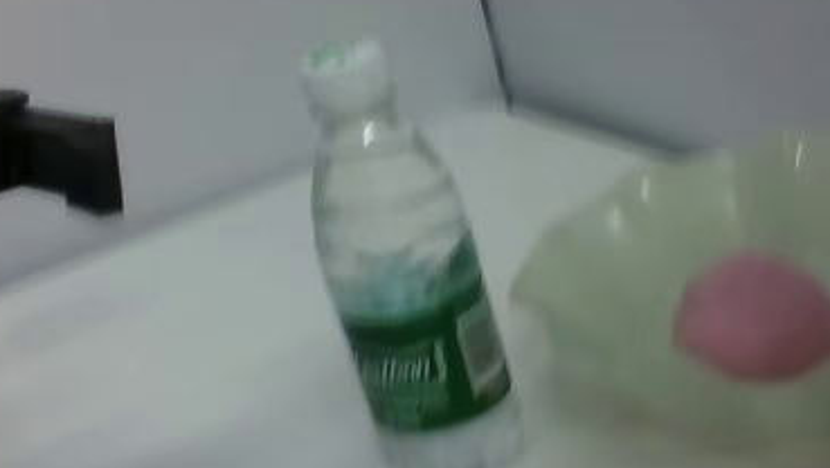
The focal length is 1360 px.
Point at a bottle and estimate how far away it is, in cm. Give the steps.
Location: (410, 302)
Endpoints: (329, 290), (473, 243)
Size in pixels = √((473 - 329)² + (290 - 243)²) = 151 px
Physical size ≈ 5.7 cm
Distance from the camera = focal length × physical size / size in pixels = 1360 × 5.7 / 151 = 51.3 cm
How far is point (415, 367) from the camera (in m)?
0.511
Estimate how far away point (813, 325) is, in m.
0.520
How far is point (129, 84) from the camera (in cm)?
89.0
